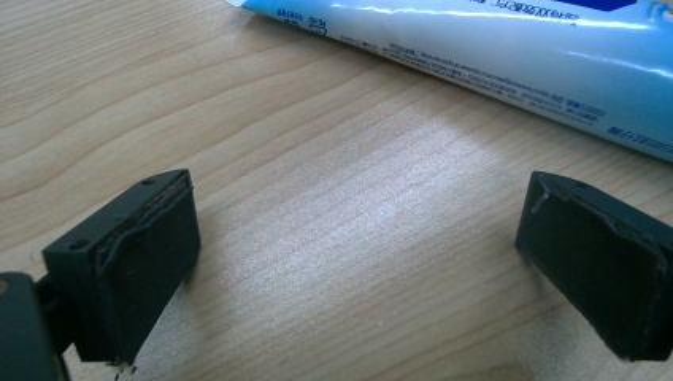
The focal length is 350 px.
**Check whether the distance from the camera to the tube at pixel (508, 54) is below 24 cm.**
yes

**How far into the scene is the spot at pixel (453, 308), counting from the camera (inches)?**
4

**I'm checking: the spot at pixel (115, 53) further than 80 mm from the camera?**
yes

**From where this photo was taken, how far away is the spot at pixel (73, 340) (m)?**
0.06

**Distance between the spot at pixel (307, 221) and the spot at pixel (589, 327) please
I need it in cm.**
8

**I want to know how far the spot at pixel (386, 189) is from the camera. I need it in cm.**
11

